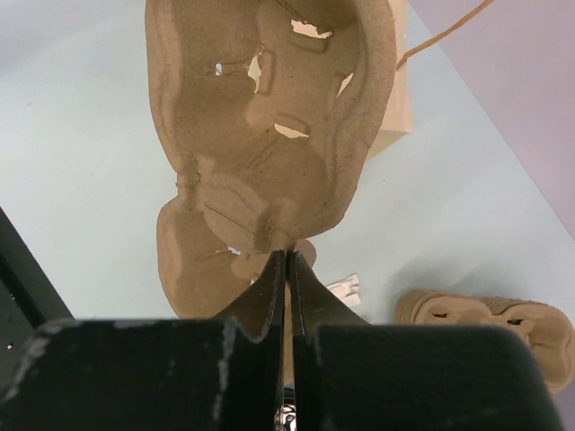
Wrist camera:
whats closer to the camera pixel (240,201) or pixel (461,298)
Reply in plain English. Pixel (240,201) is closest.
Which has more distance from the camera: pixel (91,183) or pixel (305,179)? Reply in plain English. Pixel (91,183) sits farther back.
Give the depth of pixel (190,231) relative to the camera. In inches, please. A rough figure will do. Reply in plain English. Close to 7 in.
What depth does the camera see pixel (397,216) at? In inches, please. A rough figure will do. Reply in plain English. I'd say 22 in.
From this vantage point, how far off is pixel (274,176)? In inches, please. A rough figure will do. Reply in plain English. It's about 6 in away.
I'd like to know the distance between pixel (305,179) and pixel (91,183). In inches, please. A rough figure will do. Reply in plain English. 17 in or so.
